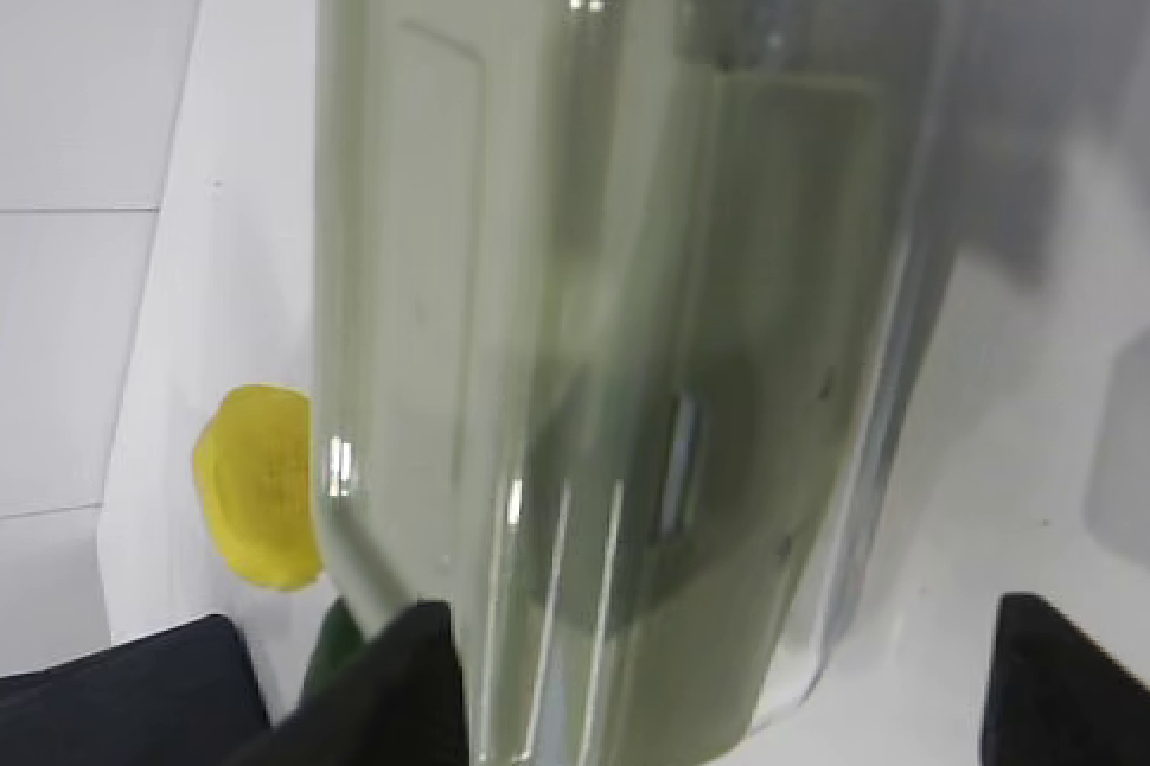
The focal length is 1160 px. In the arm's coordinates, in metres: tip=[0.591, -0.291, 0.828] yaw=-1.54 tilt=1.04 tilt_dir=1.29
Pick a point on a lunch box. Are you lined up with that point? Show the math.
Lunch box: at (605, 361)
Going straight down, the gripper lands at: (1053, 598)
Gap right in the image: about -0.011 m
Gap up in the image: about 0.032 m
Image right, in the arm's axes = (cos(yaw), sin(yaw)) = (cos(-1.54), sin(-1.54)) = (0.031, -1.000)
Image up, in the arm's axes = (-sin(yaw), cos(yaw)) = (1.000, 0.031)
Move = gap right * image right + gap up * image up = -0.011 * (0.031, -1.000) + 0.032 * (1.000, 0.031) = (0.032, 0.012) m
New position = tip + move = (0.591, -0.291) + (0.032, 0.012) = (0.623, -0.279) m
Distance to move = sqrt(0.032^2 + 0.012^2) = 0.034 m
Lined up (within 0.02 m)? 0.034 >= 0.02, so no
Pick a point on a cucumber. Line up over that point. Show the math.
Cucumber: at (330, 646)
Going straight down, the gripper lands at: (1053, 598)
Gap right in the image: about -0.219 m
Gap up in the image: about -0.064 m
Image right, in the arm's axes = (cos(yaw), sin(yaw)) = (cos(-1.54), sin(-1.54)) = (0.031, -1.000)
Image up, in the arm's axes = (-sin(yaw), cos(yaw)) = (1.000, 0.031)
Move = gap right * image right + gap up * image up = -0.219 * (0.031, -1.000) + (-0.064) * (1.000, 0.031) = (-0.071, 0.217) m
New position = tip + move = (0.591, -0.291) + (-0.071, 0.217) = (0.520, -0.074) m
Distance to move = sqrt((-0.071)^2 + 0.217^2) = 0.228 m
Lined up before the move (within 0.02 m)? 0.228 >= 0.02, so no
